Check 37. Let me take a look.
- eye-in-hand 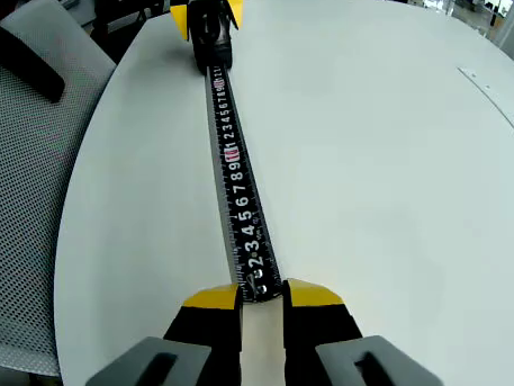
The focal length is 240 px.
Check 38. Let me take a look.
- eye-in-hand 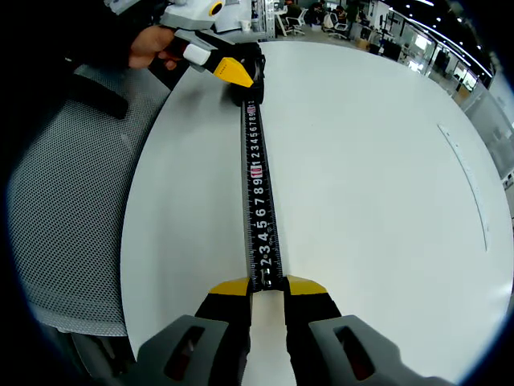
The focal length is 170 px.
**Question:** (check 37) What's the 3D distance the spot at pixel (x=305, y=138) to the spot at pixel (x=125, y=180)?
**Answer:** Roughly 158 mm.

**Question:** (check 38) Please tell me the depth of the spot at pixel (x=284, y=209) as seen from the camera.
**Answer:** Roughly 153 mm.

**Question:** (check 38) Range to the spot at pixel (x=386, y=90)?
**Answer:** Roughly 249 mm.

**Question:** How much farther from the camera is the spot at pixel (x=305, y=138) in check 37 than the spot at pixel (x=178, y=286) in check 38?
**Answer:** 66 mm.

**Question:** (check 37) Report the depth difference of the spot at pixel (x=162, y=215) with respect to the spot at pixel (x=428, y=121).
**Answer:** Roughly -35 mm.

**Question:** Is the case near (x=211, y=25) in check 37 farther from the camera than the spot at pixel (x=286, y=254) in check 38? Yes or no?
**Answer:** Yes.

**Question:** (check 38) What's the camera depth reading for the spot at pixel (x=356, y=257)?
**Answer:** Roughly 130 mm.

